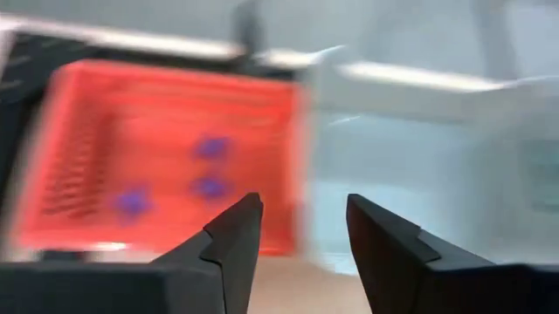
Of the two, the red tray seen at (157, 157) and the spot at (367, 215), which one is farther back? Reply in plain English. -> Of the red tray seen at (157, 157) and the spot at (367, 215), the one sitting further away is the red tray seen at (157, 157).
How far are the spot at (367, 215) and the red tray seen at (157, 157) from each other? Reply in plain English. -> As the crow flies, the spot at (367, 215) to the red tray seen at (157, 157) is 17.8 cm.
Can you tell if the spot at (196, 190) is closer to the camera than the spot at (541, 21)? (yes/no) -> yes
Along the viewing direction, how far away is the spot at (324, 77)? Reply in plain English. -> The camera's distance to the spot at (324, 77) comes out to 21.1 cm.
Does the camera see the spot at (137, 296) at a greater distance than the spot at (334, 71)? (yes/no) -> no
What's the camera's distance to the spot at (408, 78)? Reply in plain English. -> The estimated depth of the spot at (408, 78) from the camera is 22.1 cm.
